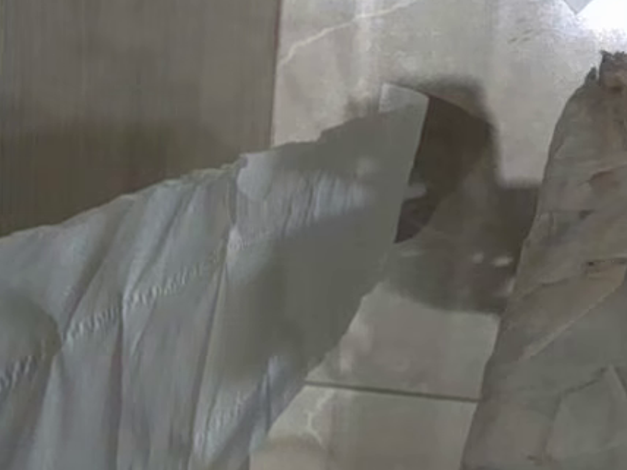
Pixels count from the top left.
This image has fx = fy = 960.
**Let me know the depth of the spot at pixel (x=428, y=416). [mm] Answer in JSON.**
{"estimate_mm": 604}

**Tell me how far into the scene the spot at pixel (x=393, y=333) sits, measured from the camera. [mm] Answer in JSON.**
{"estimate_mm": 598}

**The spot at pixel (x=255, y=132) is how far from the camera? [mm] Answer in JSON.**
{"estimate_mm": 571}

